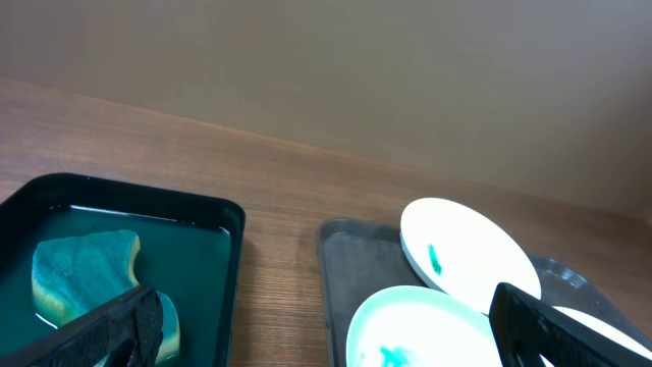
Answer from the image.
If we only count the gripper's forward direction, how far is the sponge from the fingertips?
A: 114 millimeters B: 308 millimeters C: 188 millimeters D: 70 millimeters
A

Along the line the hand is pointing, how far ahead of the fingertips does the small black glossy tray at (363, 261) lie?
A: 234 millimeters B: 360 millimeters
A

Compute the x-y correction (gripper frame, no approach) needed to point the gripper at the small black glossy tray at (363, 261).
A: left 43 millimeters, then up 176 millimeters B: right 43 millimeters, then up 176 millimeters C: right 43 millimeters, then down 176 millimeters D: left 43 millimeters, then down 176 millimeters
C

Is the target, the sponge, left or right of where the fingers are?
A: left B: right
A

